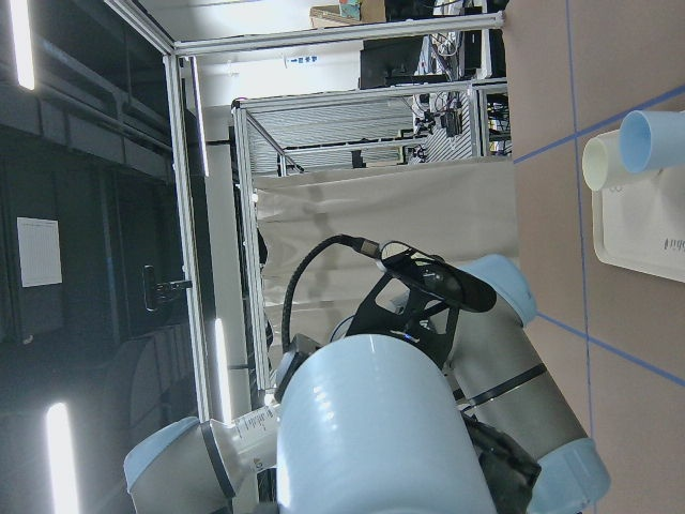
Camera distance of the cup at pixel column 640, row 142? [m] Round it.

around 0.63 m

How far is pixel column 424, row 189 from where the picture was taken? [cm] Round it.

around 194 cm

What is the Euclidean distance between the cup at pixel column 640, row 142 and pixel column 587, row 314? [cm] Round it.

around 45 cm

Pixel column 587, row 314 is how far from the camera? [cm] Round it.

around 98 cm

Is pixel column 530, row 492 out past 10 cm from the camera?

yes

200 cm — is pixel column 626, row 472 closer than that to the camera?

yes

